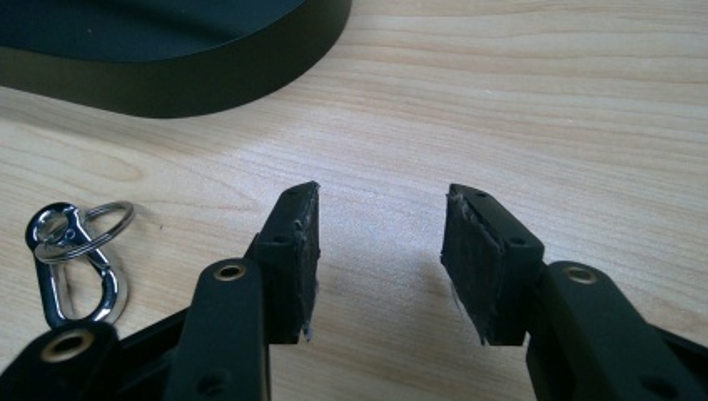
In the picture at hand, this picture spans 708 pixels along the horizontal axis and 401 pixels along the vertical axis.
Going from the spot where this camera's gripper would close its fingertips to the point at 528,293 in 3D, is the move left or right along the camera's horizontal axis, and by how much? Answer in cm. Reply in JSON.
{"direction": "right", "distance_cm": 2.6}

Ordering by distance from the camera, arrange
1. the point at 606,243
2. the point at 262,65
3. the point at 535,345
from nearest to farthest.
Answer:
the point at 535,345 → the point at 606,243 → the point at 262,65

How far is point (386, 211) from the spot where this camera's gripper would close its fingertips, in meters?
0.015

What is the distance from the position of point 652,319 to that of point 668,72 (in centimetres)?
11.0

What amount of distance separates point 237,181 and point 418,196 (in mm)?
66

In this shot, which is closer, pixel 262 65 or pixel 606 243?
pixel 606 243

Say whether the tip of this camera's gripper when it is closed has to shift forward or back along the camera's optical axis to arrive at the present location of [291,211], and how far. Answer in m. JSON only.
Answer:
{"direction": "back", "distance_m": 0.029}

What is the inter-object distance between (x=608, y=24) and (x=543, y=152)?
8.6 cm

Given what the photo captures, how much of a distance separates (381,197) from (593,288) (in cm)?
7.5

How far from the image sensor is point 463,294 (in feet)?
0.291

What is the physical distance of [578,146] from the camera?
13.6 cm

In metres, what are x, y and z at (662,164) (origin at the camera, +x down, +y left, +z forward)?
(-0.014, -0.113, 0.132)

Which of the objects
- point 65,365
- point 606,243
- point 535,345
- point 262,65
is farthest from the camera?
point 262,65

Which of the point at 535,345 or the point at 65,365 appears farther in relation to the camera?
the point at 535,345

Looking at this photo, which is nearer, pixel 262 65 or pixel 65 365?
pixel 65 365

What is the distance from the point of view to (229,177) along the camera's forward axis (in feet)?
0.445

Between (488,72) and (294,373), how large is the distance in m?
0.139

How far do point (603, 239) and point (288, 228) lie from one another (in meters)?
0.106

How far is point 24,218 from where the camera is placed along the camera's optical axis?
0.132 m

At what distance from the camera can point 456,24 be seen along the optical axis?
170 mm

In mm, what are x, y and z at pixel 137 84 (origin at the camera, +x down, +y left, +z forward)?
(-43, 79, 133)

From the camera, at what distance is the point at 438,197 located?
5.05 inches

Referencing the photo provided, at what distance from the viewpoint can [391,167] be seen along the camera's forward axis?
5.31 inches

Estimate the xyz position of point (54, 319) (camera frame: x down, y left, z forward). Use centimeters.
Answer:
(3.7, 9.2, 11.1)

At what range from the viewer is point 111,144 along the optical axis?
0.146 m

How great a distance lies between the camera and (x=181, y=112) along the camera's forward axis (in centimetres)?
14.7

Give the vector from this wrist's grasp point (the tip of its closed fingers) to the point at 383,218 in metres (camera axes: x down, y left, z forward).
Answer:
(-0.003, -0.002, 0.013)
